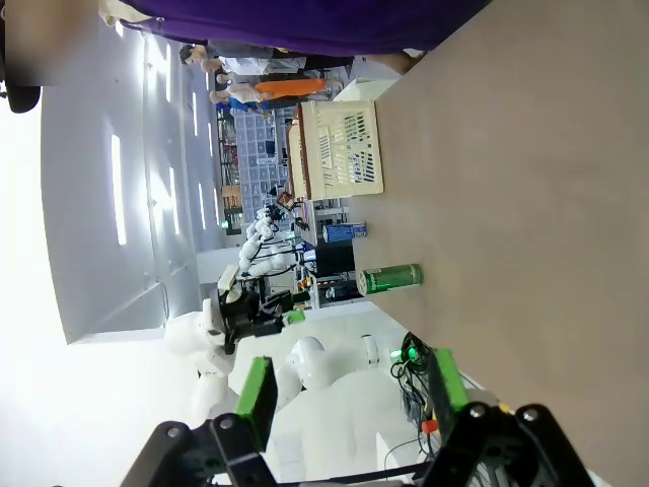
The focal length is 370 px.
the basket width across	177 millimeters
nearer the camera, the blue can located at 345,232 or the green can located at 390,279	the green can
